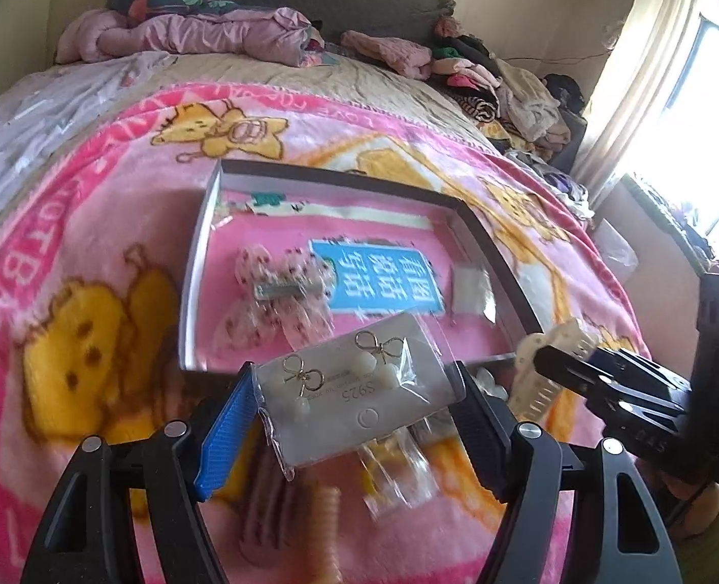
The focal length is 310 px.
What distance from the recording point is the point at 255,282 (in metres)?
0.206

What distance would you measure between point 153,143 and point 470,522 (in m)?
0.539

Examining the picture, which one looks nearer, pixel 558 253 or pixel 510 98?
pixel 558 253

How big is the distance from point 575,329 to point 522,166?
1.430 meters

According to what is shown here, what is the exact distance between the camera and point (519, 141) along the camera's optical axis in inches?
57.05

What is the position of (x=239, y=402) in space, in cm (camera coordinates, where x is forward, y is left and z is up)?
(9.0, 3.8, -3.5)

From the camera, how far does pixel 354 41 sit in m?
1.287

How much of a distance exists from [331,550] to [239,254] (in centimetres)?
21.8

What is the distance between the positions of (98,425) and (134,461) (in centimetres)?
12.2

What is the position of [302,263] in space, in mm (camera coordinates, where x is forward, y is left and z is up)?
(229, 42, 21)

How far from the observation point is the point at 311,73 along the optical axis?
0.853 metres

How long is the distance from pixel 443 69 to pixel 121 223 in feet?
5.577

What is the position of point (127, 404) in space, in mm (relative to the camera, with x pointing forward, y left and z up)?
(143, 141, -70)

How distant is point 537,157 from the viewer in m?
1.456

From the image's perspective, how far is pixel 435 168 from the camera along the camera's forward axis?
20.79 inches

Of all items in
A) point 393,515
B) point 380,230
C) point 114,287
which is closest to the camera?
point 393,515

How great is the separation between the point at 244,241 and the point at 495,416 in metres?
0.244

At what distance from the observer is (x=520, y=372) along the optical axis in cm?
18.8

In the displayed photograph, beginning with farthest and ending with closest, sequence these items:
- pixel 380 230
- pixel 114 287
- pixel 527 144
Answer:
pixel 527 144, pixel 380 230, pixel 114 287

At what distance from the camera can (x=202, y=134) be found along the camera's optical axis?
1.207 feet

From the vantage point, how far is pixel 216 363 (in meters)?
0.186

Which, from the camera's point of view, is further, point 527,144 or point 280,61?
point 527,144

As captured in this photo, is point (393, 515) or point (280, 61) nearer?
point (393, 515)
